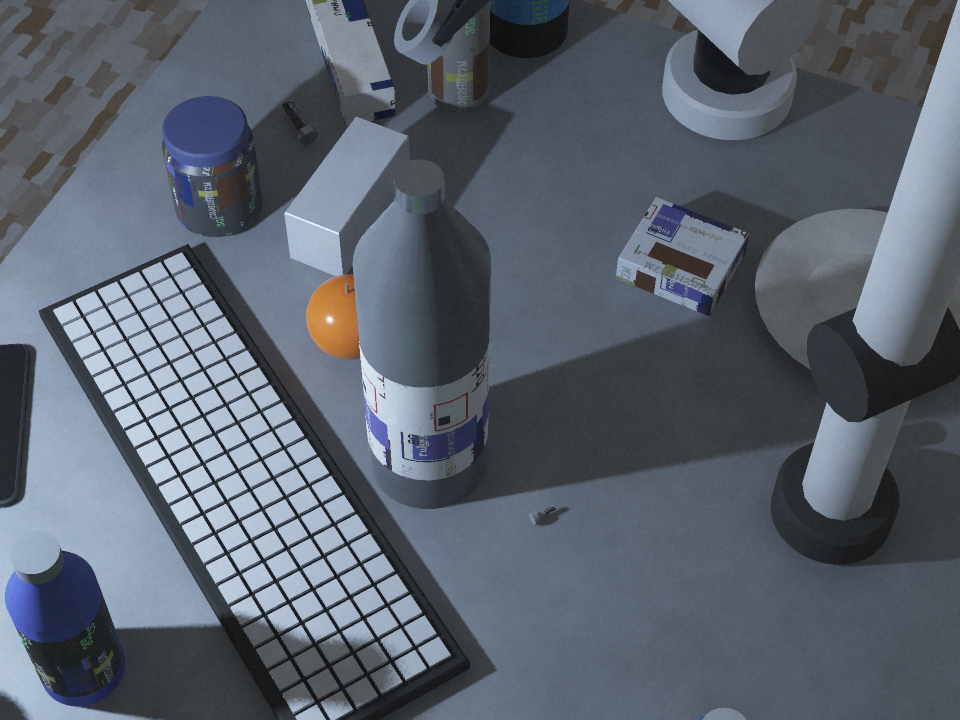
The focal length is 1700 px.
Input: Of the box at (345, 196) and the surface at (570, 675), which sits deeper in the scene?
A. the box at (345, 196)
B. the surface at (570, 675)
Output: A
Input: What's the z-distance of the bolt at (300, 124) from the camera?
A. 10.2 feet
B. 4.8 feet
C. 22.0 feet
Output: B
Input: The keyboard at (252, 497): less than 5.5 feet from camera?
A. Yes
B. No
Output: A
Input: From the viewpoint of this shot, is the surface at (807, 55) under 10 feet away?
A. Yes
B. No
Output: A
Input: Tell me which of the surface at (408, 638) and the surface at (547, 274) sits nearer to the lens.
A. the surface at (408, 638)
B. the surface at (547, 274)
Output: A
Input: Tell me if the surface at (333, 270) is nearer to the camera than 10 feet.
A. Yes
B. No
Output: A
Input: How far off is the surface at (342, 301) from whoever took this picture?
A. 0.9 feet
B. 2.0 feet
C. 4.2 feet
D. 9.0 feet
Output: C
